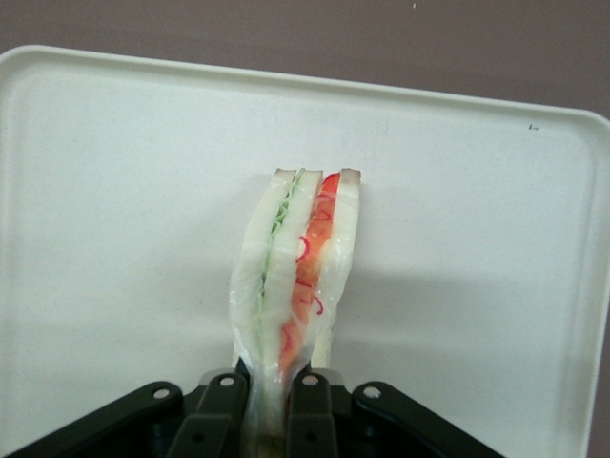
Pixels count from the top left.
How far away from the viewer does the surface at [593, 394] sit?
24.0 cm
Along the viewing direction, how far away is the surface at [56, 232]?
22.2 cm
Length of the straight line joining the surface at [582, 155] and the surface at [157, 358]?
29.7 cm
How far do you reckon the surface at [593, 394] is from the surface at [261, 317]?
24.0 cm
